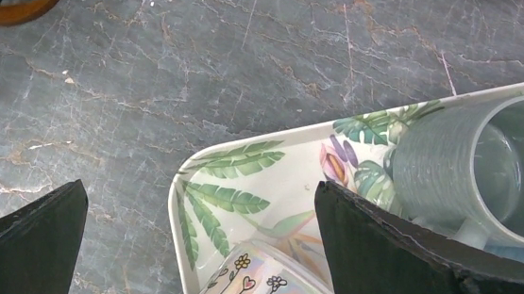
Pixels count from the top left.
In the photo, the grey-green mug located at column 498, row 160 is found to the right of the gripper.
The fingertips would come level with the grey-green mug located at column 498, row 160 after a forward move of 0.10 metres.
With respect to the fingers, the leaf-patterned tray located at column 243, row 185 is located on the right.
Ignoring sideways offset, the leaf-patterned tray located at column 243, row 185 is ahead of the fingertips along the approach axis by 0.09 metres.
